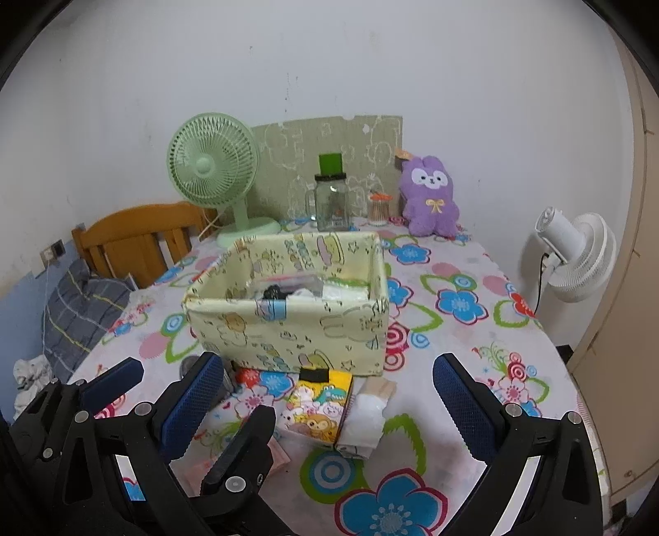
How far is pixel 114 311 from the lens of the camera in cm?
67.9

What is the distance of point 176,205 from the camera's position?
0.68 meters

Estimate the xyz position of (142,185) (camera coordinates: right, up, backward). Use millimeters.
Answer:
(-661, 347, -678)

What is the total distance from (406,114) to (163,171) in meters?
0.76

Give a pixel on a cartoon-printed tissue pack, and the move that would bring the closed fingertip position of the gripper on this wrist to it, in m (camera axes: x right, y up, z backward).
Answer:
(318, 406), offset (-0.008, -0.068, -0.066)

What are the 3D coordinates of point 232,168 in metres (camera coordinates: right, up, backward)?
(-0.189, 0.226, -0.442)

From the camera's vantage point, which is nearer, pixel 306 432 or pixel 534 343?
pixel 306 432

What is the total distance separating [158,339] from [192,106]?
66.6 cm

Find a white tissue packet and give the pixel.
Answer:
[365, 416]

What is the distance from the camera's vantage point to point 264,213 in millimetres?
710

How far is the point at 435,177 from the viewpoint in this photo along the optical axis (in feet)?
1.70

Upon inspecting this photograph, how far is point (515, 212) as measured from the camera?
60.0cm

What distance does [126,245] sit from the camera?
0.79m

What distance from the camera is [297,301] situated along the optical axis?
0.20 meters

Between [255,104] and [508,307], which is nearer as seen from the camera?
[508,307]

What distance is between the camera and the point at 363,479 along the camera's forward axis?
0.15 metres

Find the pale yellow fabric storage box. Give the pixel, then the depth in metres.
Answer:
(288,326), 0.213 metres

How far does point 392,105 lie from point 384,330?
58.8 cm

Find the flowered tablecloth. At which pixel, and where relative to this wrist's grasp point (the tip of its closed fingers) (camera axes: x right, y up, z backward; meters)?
[452, 297], offset (0.184, 0.015, -0.214)

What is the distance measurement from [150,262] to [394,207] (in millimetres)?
902

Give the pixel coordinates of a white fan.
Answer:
(577, 256)

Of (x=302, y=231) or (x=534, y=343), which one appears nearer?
(x=534, y=343)
